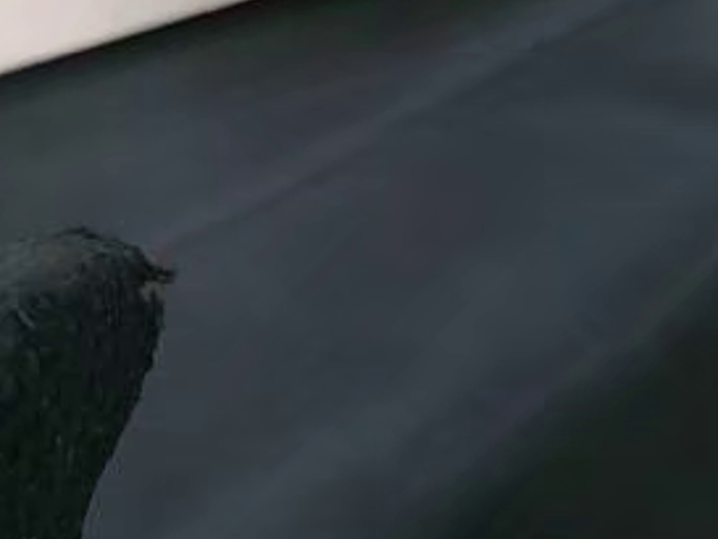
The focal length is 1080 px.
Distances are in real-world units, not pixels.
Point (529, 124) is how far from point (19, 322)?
150 mm
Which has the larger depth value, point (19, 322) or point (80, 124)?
point (80, 124)
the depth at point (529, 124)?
212 mm
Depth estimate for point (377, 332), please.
181 mm
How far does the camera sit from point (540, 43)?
229 mm
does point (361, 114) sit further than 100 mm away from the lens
yes
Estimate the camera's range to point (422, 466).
164 mm
